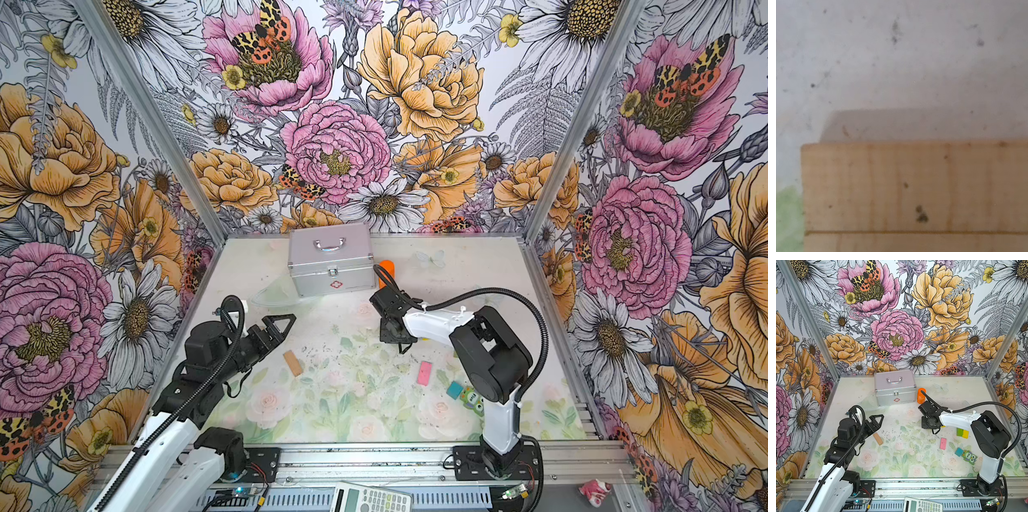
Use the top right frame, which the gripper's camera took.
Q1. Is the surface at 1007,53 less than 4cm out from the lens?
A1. No.

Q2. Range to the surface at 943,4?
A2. 9.2cm.

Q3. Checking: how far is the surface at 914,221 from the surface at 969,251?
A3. 1.8cm.

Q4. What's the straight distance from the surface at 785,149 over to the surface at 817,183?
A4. 2.4cm.

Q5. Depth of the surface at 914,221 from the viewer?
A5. 7.6cm.

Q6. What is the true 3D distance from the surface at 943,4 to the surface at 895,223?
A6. 6.6cm.

